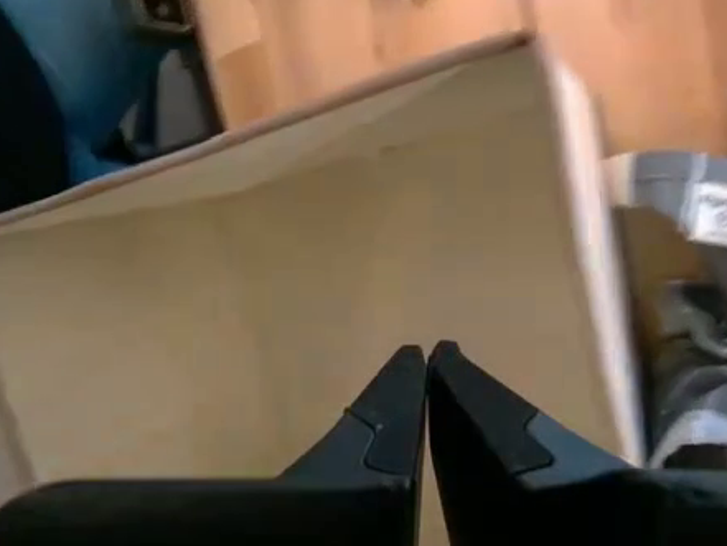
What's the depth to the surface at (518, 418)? The surface at (518, 418) has a depth from the camera of 71 millimetres.
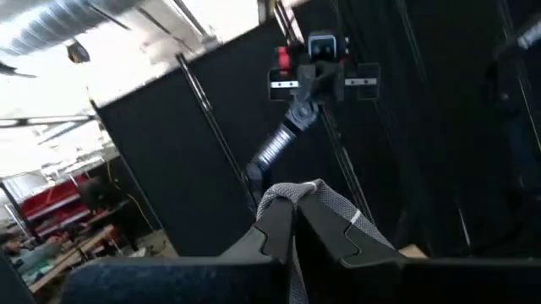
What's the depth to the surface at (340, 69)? The surface at (340, 69) has a depth from the camera of 430 millimetres.
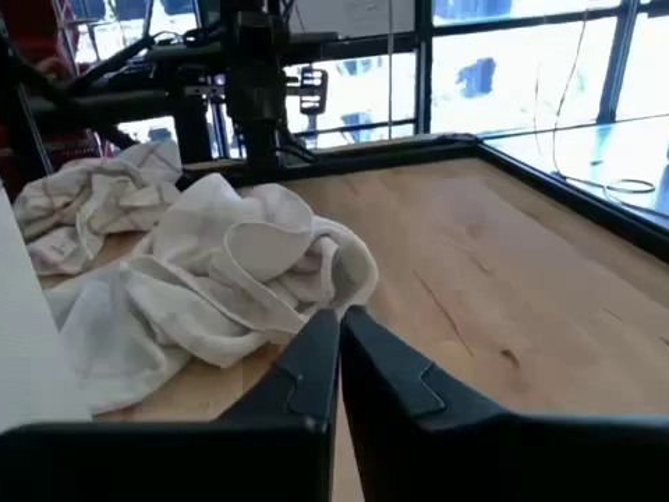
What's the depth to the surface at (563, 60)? The surface at (563, 60) has a depth from the camera of 3547 millimetres.
